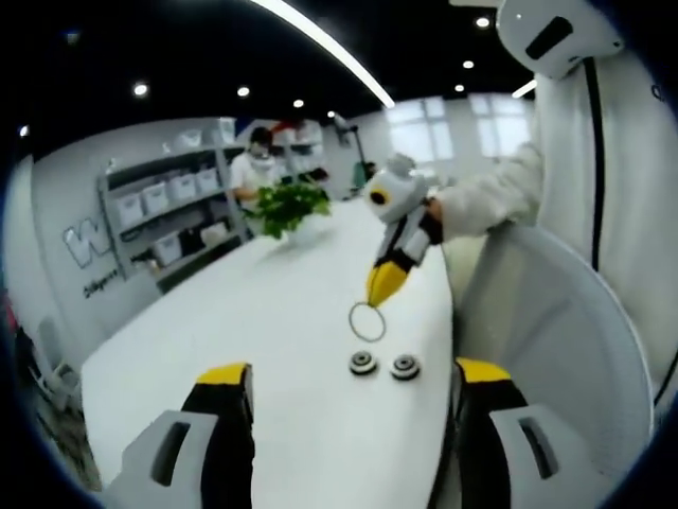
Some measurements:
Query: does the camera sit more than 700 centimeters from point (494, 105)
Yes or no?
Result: No
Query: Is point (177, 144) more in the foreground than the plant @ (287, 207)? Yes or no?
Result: No
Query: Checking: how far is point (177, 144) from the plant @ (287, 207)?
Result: My estimate is 205.5 centimeters.
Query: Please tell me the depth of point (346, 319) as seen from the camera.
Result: The camera is 43.9 centimeters from point (346, 319).
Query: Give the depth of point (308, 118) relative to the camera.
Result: It's 438.0 centimeters away.
